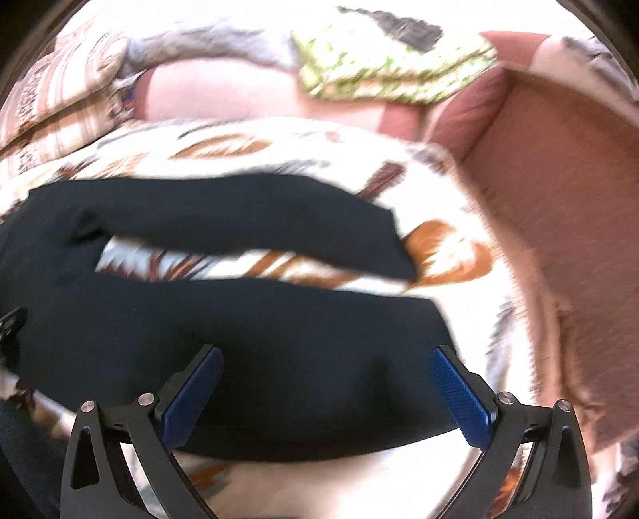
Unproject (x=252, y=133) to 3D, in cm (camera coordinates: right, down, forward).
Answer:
(-13.7, -26.3, 38.9)

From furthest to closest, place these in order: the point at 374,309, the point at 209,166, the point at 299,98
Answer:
the point at 299,98
the point at 209,166
the point at 374,309

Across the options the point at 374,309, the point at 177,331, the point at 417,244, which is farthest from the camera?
the point at 417,244

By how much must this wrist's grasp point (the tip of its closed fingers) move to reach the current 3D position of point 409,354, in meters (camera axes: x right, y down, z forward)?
(0.057, 0.018, 0.028)

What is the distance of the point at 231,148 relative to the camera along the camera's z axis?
1.094 ft

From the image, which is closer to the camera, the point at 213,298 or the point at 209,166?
the point at 213,298

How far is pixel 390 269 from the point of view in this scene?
0.682 feet

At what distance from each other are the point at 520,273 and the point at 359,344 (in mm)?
289

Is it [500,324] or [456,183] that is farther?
[456,183]

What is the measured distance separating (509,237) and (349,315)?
0.361 m

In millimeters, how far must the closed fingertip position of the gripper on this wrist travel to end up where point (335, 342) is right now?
24

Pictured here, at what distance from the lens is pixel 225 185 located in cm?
21.8

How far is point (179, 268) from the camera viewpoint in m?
0.178

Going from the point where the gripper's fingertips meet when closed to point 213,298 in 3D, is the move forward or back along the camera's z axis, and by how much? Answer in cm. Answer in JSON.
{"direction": "forward", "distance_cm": 2.0}

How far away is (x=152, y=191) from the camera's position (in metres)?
0.192

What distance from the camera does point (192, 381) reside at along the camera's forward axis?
0.076 m

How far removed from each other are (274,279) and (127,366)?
11.9 cm

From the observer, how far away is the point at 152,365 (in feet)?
0.372

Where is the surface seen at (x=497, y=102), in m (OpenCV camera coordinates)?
(0.442, -0.445, 0.394)

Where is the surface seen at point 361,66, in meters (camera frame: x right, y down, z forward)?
(0.070, -0.405, 0.344)

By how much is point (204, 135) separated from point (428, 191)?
1.333ft

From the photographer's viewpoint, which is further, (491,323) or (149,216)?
(491,323)

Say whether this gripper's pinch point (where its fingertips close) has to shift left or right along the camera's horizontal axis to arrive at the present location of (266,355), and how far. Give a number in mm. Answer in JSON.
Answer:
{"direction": "left", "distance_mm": 36}

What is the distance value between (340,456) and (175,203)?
23.7 centimetres

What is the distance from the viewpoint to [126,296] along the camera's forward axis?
13.6 centimetres

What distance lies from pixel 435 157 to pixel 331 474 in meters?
0.584

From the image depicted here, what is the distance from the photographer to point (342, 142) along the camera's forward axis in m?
0.415
